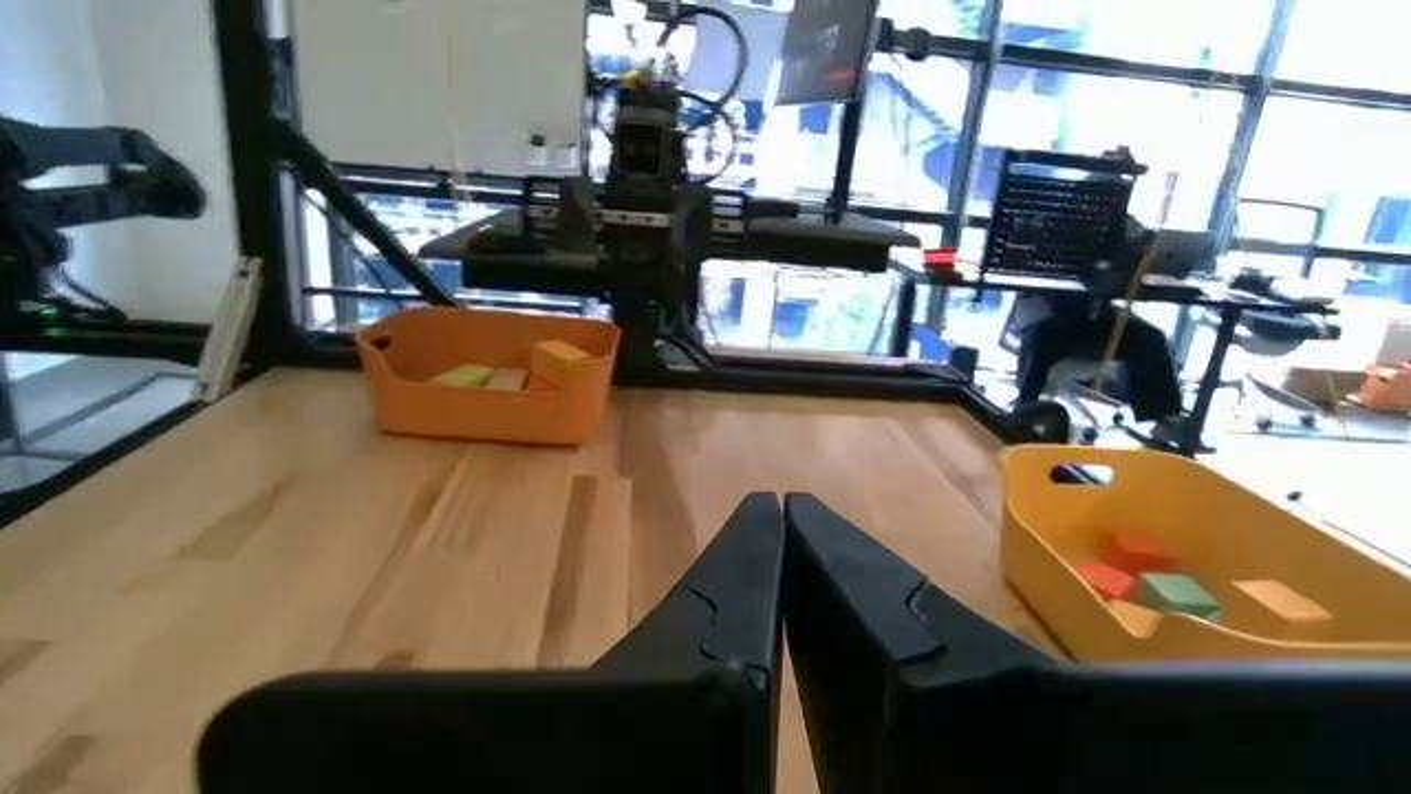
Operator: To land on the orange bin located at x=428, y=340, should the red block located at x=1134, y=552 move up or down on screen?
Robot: up
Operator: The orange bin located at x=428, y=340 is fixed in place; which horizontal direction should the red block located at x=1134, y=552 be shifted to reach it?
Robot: left
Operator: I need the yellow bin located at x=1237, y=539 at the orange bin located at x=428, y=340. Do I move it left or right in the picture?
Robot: left
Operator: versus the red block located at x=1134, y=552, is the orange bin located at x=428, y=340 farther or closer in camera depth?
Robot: farther
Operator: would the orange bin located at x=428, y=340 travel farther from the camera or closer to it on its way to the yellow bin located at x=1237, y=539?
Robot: closer
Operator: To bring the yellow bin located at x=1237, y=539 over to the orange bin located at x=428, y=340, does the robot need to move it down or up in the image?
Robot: up
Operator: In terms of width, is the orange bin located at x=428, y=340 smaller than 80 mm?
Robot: no
